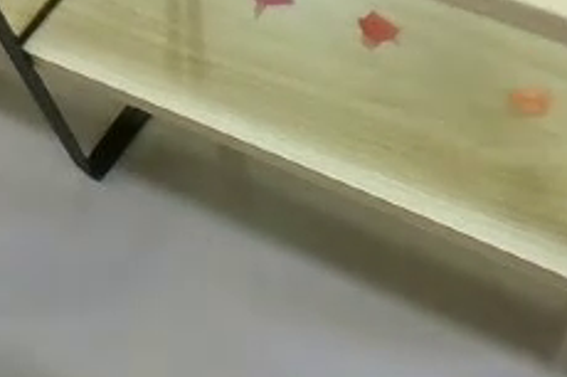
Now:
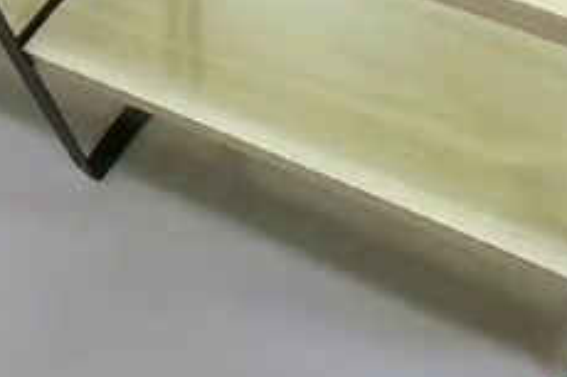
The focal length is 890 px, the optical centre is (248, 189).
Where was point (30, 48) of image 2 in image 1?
[30, 47]
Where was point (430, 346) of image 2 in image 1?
[430, 347]
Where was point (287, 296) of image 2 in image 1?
[287, 298]
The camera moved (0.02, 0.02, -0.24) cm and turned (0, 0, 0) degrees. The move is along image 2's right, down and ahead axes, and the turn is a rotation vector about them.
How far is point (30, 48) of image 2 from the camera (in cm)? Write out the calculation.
Match in image 1: (30, 47)
Lens distortion: too large to triangulate
Depth ≈ 57.6 cm
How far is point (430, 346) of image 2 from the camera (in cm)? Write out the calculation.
Match in image 1: (430, 347)
Lens distortion: small
Without the rotation = (430, 347) rotated by (0, 0, 0) degrees = (430, 347)
Disparity in y = 347 − 346 = 1 px, too small to triangulate
Depth ≈ 58.9 cm
